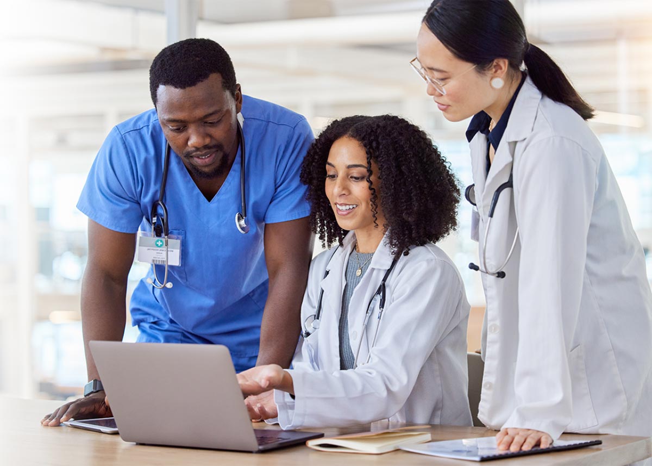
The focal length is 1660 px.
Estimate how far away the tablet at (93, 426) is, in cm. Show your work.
Edge pixels: (62, 424), (115, 421)
Real size ≈ 9.5 cm
Apparent size = sqrt((115 - 62)^2 + (424 - 421)^2) = 53 px
Distance from the camera = focal length * real size / apparent size = 1660 * 9.5 / 53 = 297.5 cm
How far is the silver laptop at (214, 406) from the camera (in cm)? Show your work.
Edge pixels: (114, 422), (323, 435)
Real size ≈ 34.7 cm
Apparent size = sqrt((323 - 114)^2 + (435 - 422)^2) = 209 px
Distance from the camera = focal length * real size / apparent size = 1660 * 34.7 / 209 = 275.6 cm
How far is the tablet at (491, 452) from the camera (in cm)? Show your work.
Edge pixels: (402, 447), (594, 445)
Real size ≈ 31.4 cm
Apparent size = sqrt((594 - 402)^2 + (447 - 445)^2) = 192 px
Distance from the camera = focal length * real size / apparent size = 1660 * 31.4 / 192 = 271.5 cm
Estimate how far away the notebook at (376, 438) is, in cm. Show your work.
Edge pixels: (310, 448), (430, 433)
Real size ≈ 20.2 cm
Apparent size = sqrt((430 - 310)^2 + (448 - 433)^2) = 121 px
Distance from the camera = focal length * real size / apparent size = 1660 * 20.2 / 121 = 277.1 cm
